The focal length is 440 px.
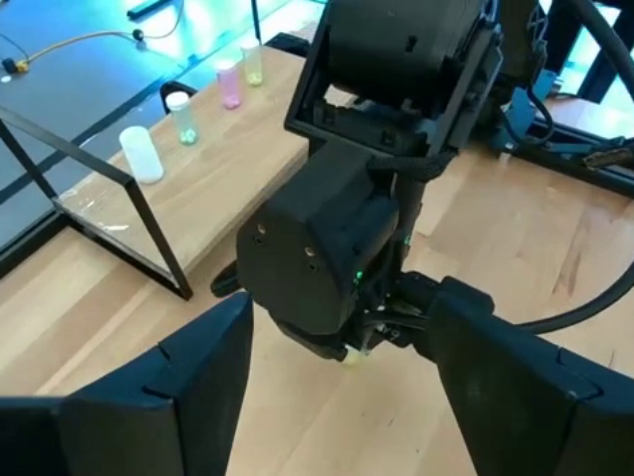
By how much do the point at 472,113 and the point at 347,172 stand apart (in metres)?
0.063

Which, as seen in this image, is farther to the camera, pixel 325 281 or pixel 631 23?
pixel 631 23

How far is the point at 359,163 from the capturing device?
0.655 ft

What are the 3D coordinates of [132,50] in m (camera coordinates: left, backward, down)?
(1.042, -2.408, -1.056)

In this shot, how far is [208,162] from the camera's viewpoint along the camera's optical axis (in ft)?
1.735

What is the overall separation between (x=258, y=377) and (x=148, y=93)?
209.9 centimetres

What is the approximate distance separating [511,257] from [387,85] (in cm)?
35.6

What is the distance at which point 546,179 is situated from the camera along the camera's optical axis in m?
0.572

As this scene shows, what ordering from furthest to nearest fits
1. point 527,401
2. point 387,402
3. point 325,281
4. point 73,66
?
point 73,66 → point 387,402 → point 325,281 → point 527,401

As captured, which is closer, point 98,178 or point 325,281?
point 325,281

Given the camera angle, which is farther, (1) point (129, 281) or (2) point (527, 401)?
(1) point (129, 281)

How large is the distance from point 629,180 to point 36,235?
2.360 ft

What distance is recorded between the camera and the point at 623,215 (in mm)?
532

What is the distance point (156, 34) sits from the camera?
251.5 centimetres

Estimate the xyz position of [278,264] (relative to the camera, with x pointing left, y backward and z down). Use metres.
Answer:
(0.018, -0.202, 0.012)

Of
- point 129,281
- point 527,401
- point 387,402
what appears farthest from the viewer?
point 129,281

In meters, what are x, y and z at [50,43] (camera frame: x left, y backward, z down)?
(1.553, -2.462, -1.131)

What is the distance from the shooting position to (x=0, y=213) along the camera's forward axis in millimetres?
1672

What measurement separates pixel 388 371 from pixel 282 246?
26.6cm

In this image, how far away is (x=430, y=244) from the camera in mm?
508

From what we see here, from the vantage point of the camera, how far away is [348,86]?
8.60 inches

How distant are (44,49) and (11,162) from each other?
948mm

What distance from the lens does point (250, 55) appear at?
23.84 inches
